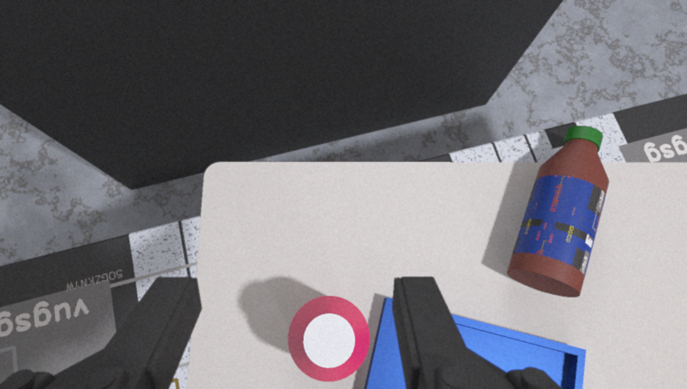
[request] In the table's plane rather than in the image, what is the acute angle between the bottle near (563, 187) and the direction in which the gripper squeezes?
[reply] Roughly 67 degrees
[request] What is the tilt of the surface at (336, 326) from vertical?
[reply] Roughly 90 degrees
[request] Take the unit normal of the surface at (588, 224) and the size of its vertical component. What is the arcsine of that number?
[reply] Roughly 66 degrees
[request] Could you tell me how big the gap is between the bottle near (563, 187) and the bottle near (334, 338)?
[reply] Roughly 13.0 centimeters
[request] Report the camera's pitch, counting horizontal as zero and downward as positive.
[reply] Roughly 74 degrees
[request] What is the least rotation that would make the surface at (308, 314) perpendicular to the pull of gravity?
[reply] Roughly 59 degrees
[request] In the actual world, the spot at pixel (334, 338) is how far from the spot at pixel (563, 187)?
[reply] Roughly 22.9 centimeters
